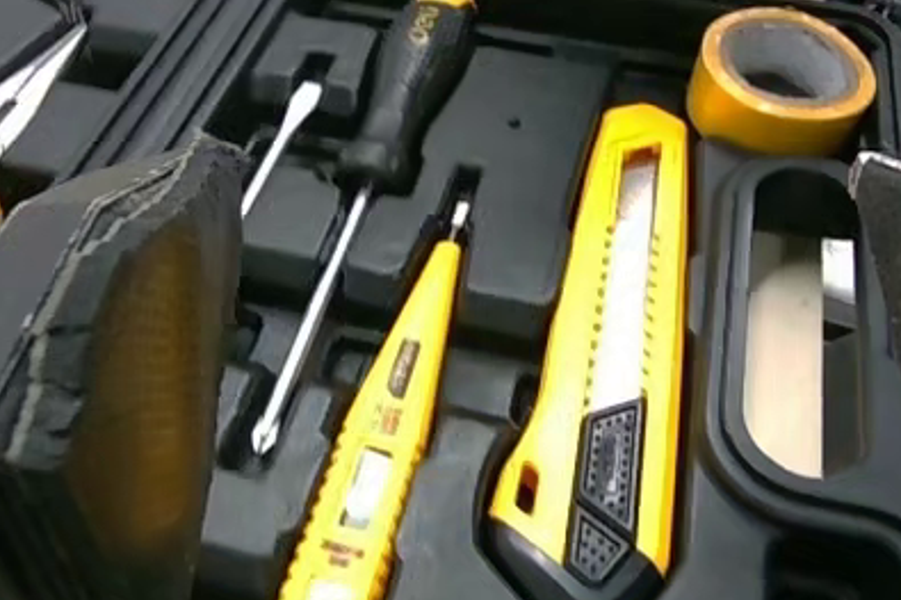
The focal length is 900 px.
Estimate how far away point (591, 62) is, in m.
0.268
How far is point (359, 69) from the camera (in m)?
0.252
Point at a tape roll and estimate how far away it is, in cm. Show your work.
Position in the image: (783, 85)
Edge pixels: (699, 59), (868, 108)
Size in the image = √((868 - 699)² + (108 - 59)²) = 176 px
Actual size ≈ 4.5 cm
Distance from the camera = focal length · actual size / size in the image = 900 · 4.5 / 176 = 23.0 cm
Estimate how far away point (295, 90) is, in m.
0.251
